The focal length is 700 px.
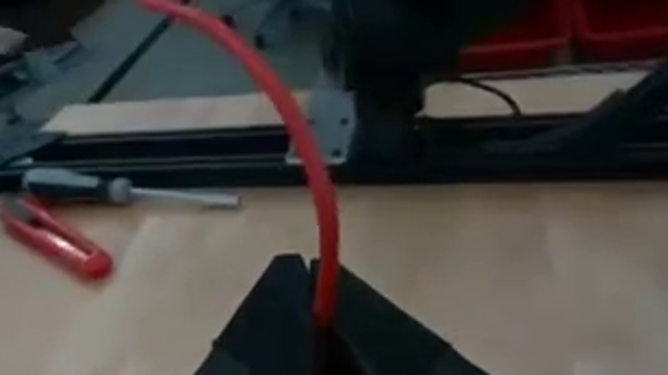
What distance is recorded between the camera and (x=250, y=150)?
24.32 inches

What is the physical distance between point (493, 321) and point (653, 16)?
1647mm

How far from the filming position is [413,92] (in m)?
0.539

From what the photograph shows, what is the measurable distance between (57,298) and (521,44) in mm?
1496

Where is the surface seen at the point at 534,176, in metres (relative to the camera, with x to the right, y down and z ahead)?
(0.147, -0.008, 0.543)

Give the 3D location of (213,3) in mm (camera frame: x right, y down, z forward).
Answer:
(-634, -961, 3593)

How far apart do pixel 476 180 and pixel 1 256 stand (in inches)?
14.83

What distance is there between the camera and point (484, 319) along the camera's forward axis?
0.426 m

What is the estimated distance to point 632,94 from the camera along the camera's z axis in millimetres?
508

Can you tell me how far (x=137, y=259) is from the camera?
1.688ft

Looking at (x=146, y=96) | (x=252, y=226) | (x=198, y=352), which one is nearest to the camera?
(x=198, y=352)

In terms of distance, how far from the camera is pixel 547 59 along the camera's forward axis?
1779 mm

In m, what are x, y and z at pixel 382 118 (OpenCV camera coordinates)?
(0.035, -0.053, 0.542)

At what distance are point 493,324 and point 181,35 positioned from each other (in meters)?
3.162

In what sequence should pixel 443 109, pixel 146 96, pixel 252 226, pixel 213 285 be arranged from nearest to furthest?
pixel 213 285
pixel 252 226
pixel 443 109
pixel 146 96

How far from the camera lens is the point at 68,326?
1.499ft

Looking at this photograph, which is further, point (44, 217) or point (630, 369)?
point (44, 217)

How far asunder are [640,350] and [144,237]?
344mm

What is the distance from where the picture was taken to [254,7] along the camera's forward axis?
346.5 centimetres

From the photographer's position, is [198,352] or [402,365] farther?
[198,352]

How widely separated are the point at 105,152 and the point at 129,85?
2381mm

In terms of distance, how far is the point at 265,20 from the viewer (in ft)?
10.940

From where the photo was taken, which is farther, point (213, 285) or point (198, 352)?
point (213, 285)
